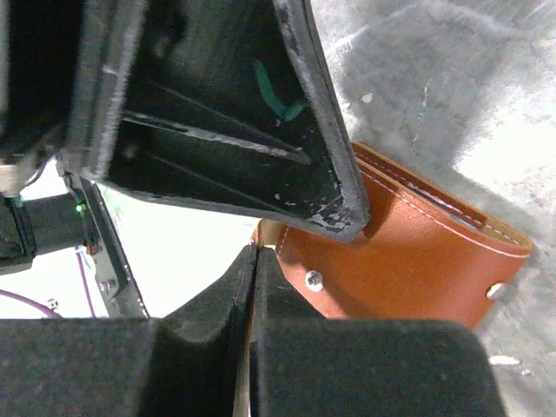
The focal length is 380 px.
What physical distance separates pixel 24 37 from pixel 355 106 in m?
0.109

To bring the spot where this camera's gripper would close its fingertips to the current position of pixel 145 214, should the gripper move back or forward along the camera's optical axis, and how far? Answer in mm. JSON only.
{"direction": "forward", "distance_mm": 180}

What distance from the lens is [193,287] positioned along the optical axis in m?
0.287

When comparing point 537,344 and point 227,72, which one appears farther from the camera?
point 537,344

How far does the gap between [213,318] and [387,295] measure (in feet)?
0.233

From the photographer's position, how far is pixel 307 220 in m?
0.119

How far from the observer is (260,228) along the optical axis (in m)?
0.160

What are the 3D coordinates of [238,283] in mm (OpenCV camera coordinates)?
(-11, 20, 102)

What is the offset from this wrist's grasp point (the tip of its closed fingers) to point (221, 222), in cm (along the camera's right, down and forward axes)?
(-2.8, -0.9, 8.8)

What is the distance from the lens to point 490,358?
12.7cm

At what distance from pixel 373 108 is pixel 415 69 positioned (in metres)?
0.020

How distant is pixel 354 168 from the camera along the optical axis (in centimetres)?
11.0

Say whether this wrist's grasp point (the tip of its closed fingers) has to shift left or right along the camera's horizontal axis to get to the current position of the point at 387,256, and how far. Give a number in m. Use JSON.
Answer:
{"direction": "right", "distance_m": 0.044}

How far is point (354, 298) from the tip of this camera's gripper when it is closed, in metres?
0.040

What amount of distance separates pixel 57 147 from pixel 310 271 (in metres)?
0.098

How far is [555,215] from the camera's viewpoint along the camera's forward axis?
10.5cm

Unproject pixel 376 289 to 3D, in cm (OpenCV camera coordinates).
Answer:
(3.4, 2.8, 13.1)

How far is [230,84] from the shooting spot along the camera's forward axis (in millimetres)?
91

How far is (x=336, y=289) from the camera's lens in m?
0.142

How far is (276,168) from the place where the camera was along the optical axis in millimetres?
107

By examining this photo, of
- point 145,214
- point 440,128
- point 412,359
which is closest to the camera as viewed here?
point 412,359

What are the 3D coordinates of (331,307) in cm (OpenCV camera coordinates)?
(2.0, 3.8, 14.5)

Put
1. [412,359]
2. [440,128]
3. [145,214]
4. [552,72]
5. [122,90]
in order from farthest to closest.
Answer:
[145,214] > [440,128] > [552,72] > [122,90] > [412,359]

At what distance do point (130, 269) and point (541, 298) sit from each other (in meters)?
0.367

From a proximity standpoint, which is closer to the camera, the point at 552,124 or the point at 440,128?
the point at 552,124

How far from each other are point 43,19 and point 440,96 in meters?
0.109

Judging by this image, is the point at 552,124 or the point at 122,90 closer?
the point at 122,90
